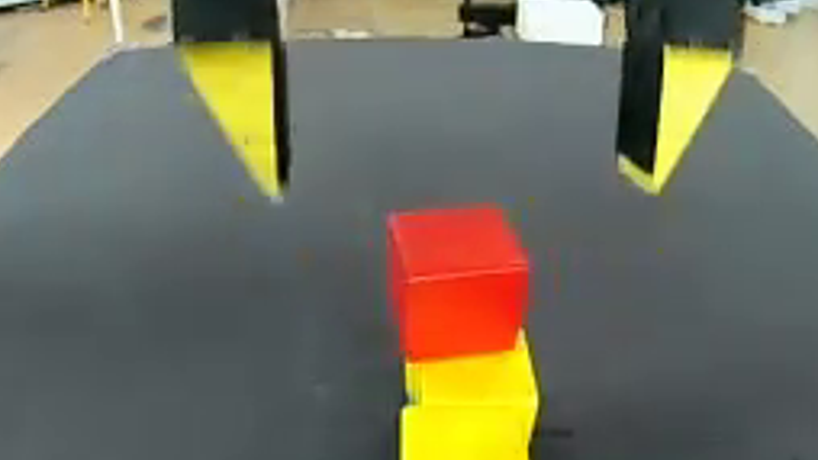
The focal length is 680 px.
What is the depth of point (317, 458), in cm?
26.1
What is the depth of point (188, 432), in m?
0.269
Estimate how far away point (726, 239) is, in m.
0.386
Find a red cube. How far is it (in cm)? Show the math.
Location: (455, 258)
Edges: (454, 212), (464, 353)
Size in pixels = sqrt((464 - 454)^2 + (353 - 212)^2) = 141 px
True size ≈ 3.8 cm
Depth = focal length * true size / size in pixels = 680 * 3.8 / 141 = 18.3 cm
